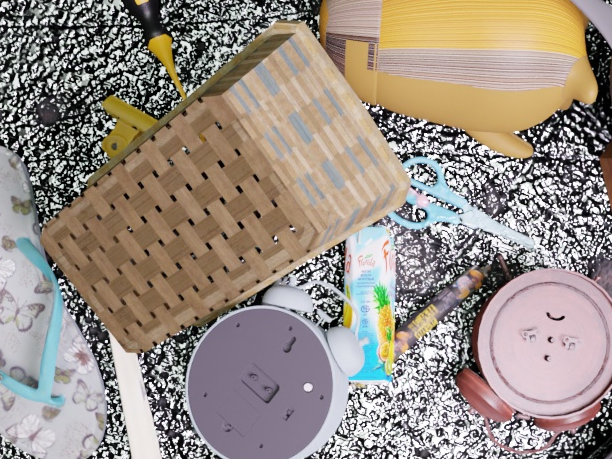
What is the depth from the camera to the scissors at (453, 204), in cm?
77.3
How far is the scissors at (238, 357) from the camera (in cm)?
75.7
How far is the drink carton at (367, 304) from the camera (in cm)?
74.1
